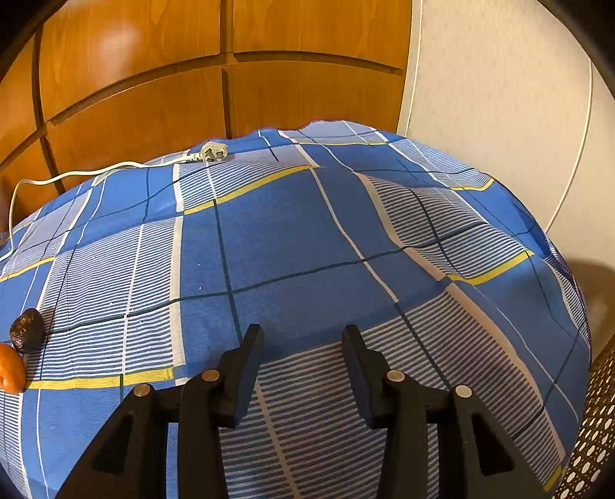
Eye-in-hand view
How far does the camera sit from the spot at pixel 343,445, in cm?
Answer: 8.4 cm
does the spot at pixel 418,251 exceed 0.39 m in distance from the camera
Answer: No
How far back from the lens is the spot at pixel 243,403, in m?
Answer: 0.071 m
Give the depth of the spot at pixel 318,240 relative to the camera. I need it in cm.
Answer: 18.0 cm
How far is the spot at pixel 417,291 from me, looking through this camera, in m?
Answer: 0.146 m
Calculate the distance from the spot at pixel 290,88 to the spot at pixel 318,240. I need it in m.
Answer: 0.352 m
